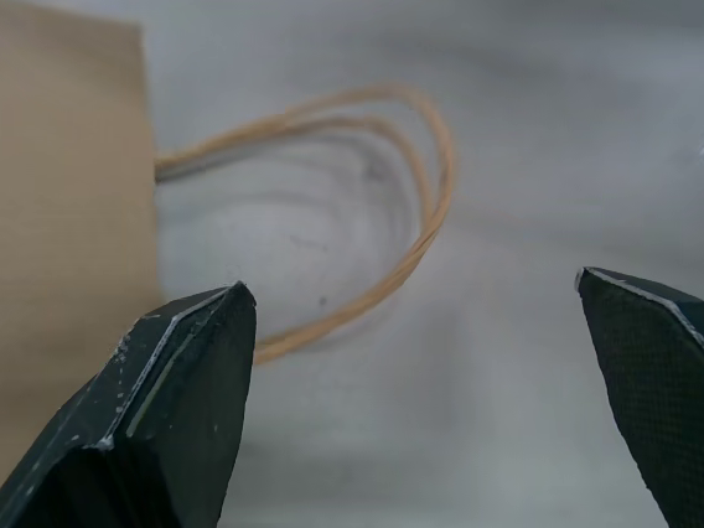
Point <640, 402> is at a depth of 8 cm.
Point <589, 272> is at a depth of 10 cm.
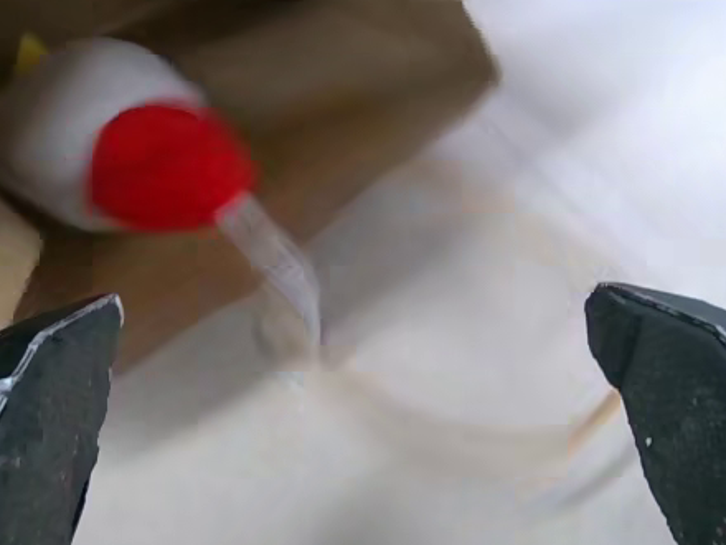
Point <282, 364> is at a depth of 19 cm.
Point <63, 324> is at a depth of 8 cm.
